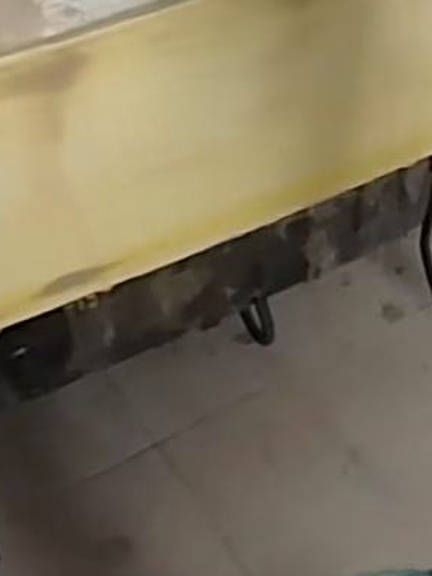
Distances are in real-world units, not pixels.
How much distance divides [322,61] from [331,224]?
1.198 ft

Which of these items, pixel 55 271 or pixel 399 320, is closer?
pixel 55 271

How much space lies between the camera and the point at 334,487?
3.576 ft

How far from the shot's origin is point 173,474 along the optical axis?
3.763ft

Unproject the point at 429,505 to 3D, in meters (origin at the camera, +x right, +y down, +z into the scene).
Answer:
(0.250, 0.254, 1.069)

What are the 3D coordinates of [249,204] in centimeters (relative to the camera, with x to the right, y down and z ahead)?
(1.7, -4.2, 48.7)

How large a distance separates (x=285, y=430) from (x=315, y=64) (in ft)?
2.58

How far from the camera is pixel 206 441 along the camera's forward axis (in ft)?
3.86

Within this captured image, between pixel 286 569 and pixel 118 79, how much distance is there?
2.480ft

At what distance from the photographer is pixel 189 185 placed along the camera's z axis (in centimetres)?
45.6

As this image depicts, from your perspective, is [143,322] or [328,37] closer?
[328,37]

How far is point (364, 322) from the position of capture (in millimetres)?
1293

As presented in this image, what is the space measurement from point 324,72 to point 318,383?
812 mm

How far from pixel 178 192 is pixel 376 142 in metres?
0.11

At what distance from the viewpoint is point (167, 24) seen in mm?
387

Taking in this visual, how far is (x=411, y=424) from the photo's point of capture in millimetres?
1152

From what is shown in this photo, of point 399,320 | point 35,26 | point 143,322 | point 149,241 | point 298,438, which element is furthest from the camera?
point 399,320

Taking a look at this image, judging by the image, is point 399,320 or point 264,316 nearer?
point 264,316

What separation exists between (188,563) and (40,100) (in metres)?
0.78

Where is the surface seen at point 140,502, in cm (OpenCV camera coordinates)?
(-9.2, 26.2, 112.4)

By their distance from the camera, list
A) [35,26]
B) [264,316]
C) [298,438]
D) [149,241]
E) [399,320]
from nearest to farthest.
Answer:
[35,26]
[149,241]
[264,316]
[298,438]
[399,320]

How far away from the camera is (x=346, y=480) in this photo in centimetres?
109.7

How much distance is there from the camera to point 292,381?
1.23 metres
